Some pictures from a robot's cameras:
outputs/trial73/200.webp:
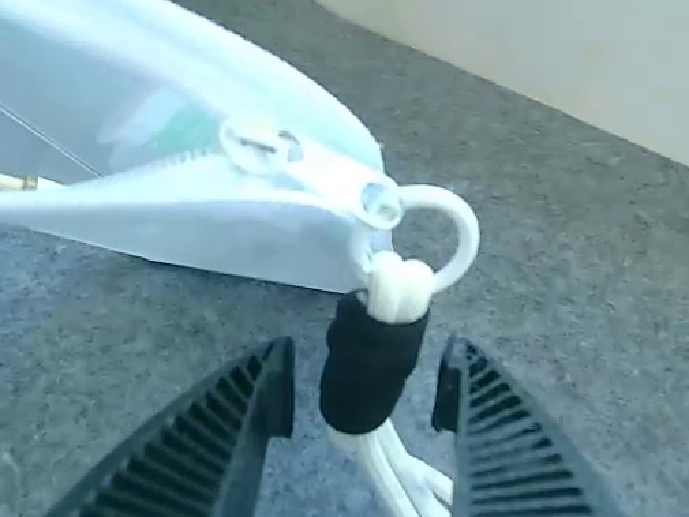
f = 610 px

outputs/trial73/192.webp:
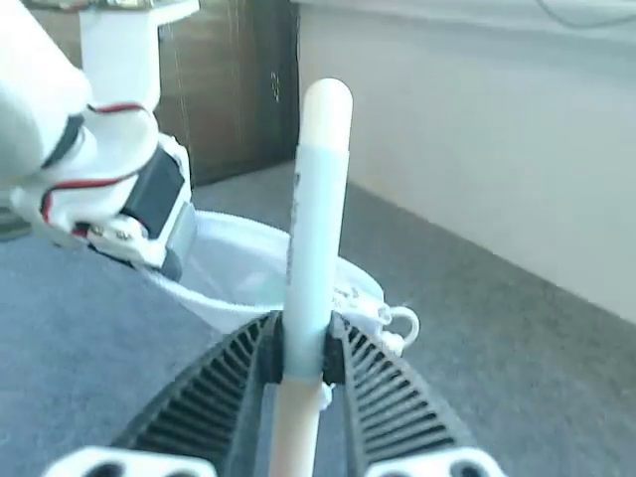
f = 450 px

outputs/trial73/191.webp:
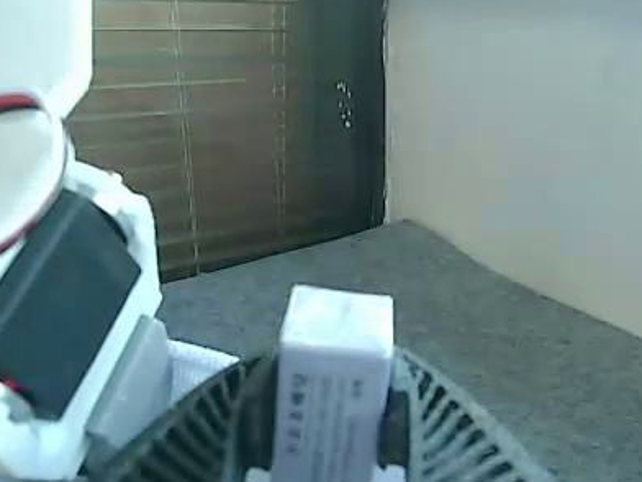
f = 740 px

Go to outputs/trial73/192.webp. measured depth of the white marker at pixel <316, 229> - 11 centimeters
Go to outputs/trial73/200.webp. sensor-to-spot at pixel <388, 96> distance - 46 centimeters
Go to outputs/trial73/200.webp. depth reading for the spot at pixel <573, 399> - 26 centimeters
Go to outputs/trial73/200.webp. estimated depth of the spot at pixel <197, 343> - 27 centimeters
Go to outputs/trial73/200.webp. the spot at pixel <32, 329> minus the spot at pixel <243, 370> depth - 15 centimeters
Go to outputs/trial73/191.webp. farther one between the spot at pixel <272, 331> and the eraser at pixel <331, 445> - The spot at pixel <272, 331>
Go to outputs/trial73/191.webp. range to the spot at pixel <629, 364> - 49 centimeters
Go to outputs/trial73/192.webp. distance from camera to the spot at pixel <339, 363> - 11 centimeters
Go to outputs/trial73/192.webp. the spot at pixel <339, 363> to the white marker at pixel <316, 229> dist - 3 centimeters
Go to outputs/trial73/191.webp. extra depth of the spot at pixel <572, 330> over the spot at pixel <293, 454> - 41 centimeters
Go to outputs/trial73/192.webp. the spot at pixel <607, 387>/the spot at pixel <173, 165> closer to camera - The spot at pixel <173, 165>
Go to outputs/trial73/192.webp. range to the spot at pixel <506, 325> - 45 centimeters
